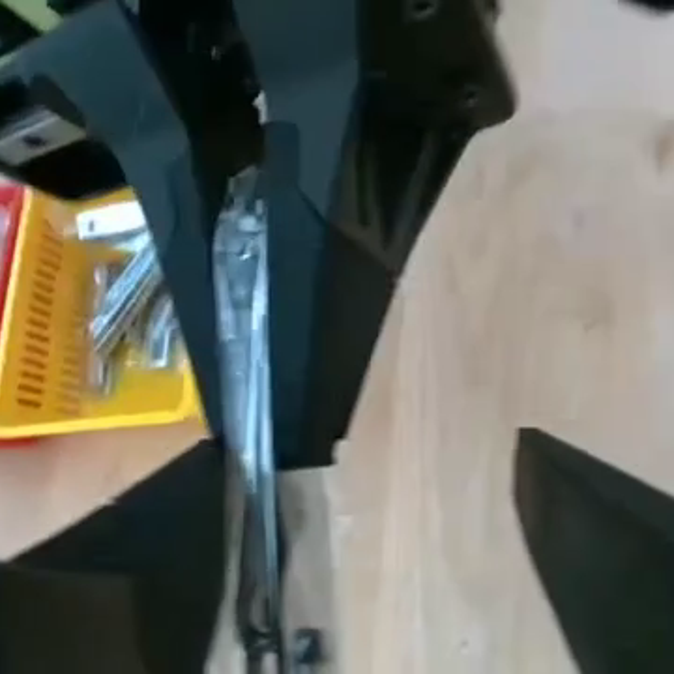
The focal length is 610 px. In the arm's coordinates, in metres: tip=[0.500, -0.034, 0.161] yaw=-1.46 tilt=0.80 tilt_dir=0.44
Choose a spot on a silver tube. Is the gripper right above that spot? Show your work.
Silver tube: pixel (248, 405)
Going straight down, the gripper lands at: (379, 448)
Offset right in the picture ≈ -0.012 m
Offset up in the picture ≈ 0.001 m
Picture right, in the arm's axes = (cos(yaw), sin(yaw)) = (cos(-1.46), sin(-1.46)) = (0.111, -0.994)
Picture up, in the arm's axes = (-sin(yaw), cos(yaw)) = (0.994, 0.111)
Move = offset right × picture right + offset up × picture up = -0.012 × (0.111, -0.994) + 0.001 × (0.994, 0.111) = (0.000, 0.012) m
Target = tip + move = (0.500, -0.034) + (0.000, 0.012) = (0.500, -0.022) m
Distance to move = √(0.000² + 0.012²) = 0.012 m
Lined up (within 0.02 m)? 0.012 < 0.02, so yes
